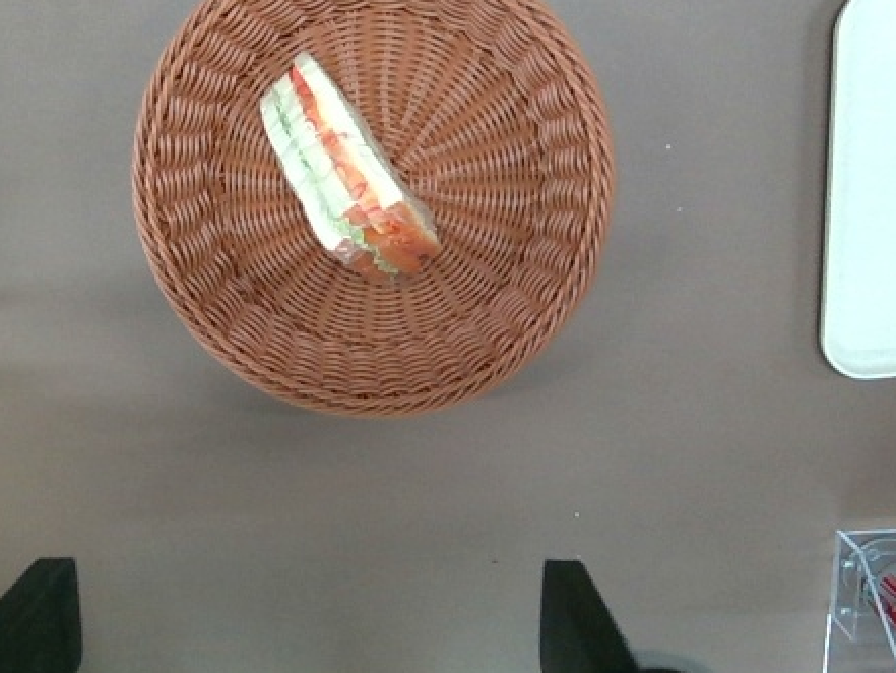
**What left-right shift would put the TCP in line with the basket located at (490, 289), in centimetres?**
right: 9.2 cm

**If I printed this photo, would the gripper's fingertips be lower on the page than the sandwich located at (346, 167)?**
yes

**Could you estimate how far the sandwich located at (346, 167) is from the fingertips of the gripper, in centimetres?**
29.0 cm

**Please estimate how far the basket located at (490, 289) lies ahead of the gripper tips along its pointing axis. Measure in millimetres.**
374 mm

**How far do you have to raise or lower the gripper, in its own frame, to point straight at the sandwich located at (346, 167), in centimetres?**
up: 8.9 cm

